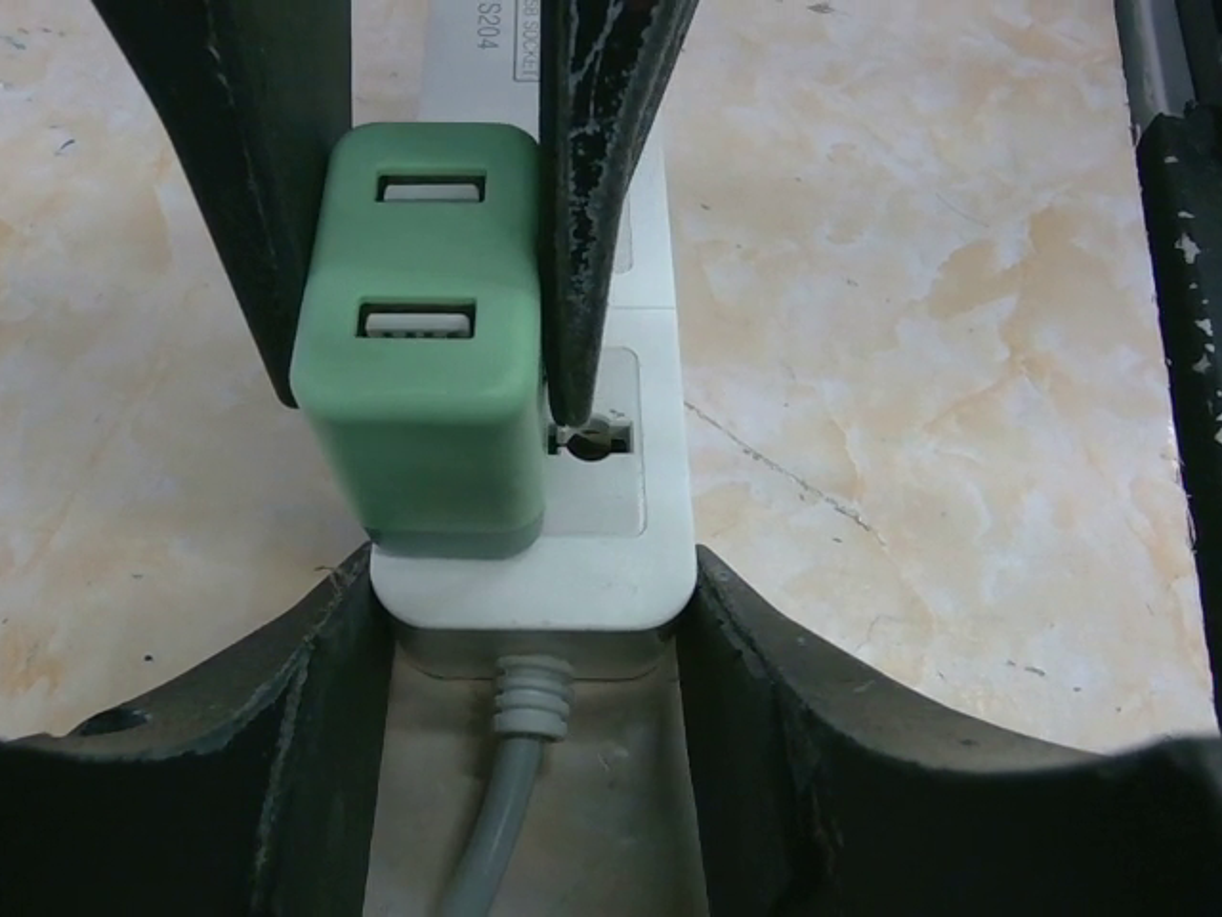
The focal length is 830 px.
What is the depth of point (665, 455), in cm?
13.1
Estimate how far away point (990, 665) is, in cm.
14.8
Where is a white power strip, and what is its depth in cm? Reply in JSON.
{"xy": [575, 600], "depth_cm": 12.0}
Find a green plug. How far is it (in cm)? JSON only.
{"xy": [419, 319], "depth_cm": 8.8}
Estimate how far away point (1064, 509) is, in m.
0.16
